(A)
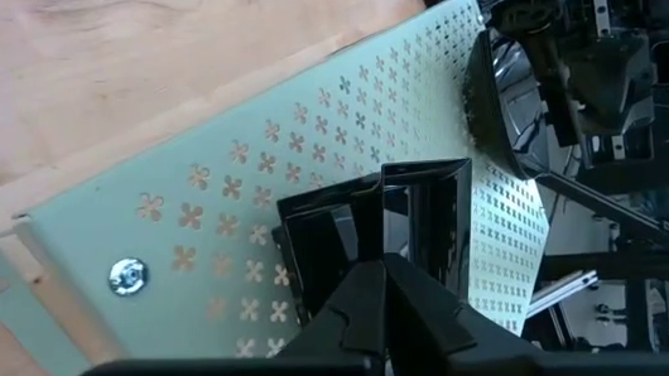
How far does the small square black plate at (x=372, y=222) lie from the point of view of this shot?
Around 0.111 m.

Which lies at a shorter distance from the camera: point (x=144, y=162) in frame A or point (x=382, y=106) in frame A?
Point (x=144, y=162) in frame A.

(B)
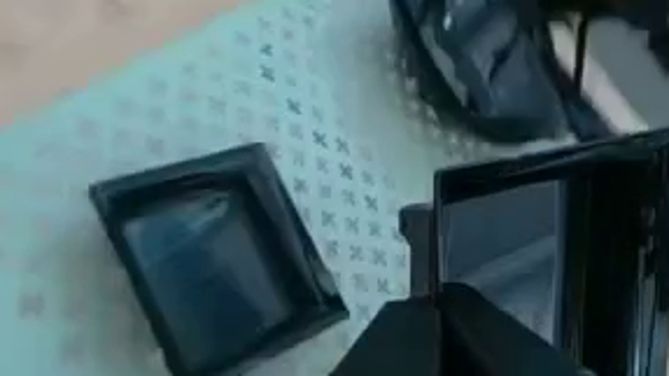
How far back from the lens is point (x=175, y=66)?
Around 0.263 m.

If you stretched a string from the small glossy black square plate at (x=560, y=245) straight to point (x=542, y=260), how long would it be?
Around 0.004 m.

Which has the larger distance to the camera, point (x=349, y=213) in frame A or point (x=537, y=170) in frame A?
Point (x=537, y=170) in frame A.

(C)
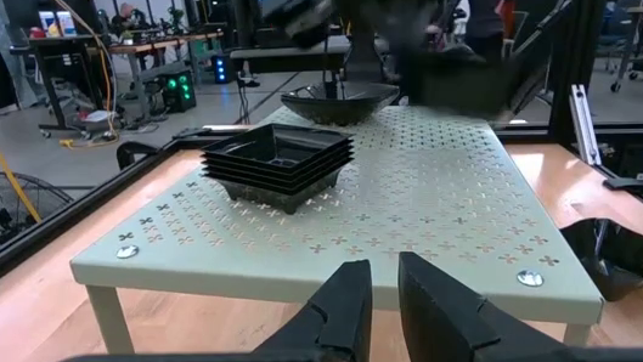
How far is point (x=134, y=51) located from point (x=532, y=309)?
Around 4.030 m.

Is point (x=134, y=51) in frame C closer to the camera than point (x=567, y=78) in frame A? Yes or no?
No.

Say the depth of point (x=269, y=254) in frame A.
Around 0.128 m.

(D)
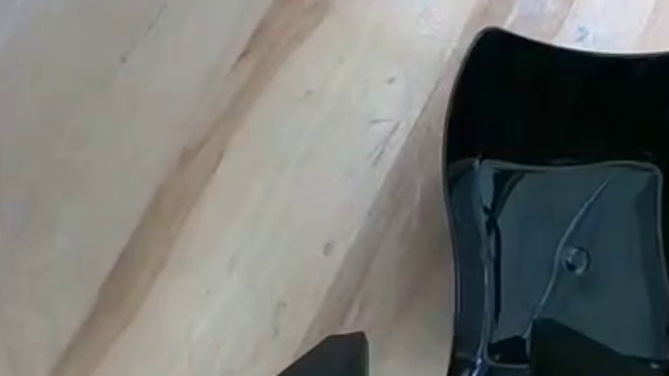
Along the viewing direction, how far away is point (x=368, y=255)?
Around 0.138 m.

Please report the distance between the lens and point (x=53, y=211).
Around 0.136 m.

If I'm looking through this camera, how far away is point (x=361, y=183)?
Around 0.143 m.

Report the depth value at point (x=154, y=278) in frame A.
Around 0.101 m.

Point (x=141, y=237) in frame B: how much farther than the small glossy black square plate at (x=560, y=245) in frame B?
Around 0.095 m.

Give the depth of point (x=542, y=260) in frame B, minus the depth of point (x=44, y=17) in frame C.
-3.439 m.

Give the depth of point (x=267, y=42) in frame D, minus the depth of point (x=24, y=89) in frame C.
-4.132 m.

